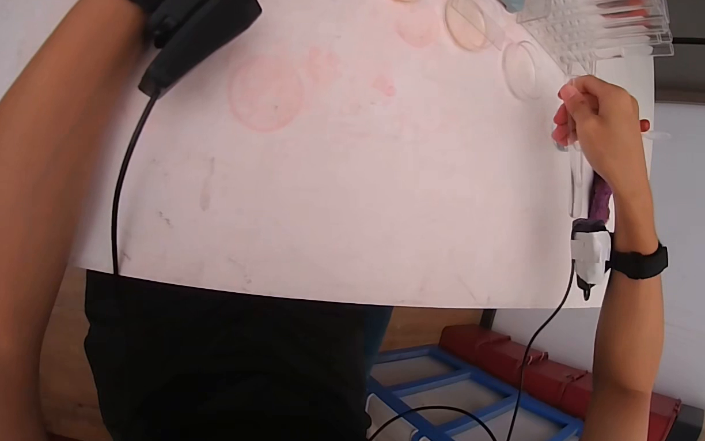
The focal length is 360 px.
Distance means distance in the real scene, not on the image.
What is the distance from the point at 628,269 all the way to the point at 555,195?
178 mm

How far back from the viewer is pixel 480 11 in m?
0.289

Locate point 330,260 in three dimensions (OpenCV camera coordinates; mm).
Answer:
(-16, 28, 252)

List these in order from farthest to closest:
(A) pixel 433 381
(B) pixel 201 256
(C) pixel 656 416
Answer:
(A) pixel 433 381 > (C) pixel 656 416 > (B) pixel 201 256

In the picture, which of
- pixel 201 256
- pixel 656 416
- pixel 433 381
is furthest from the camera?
pixel 433 381

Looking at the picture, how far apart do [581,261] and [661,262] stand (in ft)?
0.281

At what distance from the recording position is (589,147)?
250 mm

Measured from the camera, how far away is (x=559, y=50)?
14.32 inches

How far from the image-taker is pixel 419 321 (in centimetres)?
138.9

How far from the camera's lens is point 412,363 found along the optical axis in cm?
121.9

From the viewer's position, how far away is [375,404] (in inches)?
37.27

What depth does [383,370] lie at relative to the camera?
1161mm

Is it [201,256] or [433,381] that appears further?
[433,381]

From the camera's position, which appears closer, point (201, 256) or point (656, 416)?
point (201, 256)

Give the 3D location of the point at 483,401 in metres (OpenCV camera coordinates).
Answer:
(0.406, 0.584, 0.976)

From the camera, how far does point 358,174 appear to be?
0.254 m

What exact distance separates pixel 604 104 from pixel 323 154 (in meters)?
0.244

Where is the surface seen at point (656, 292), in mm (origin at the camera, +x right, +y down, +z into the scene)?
(289, 69, 242)

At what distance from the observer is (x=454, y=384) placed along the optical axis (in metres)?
1.094

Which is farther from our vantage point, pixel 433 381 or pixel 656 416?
pixel 433 381

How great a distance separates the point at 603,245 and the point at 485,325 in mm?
1488

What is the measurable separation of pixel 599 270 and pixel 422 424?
73.7cm

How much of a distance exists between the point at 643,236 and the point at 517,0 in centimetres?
27.5
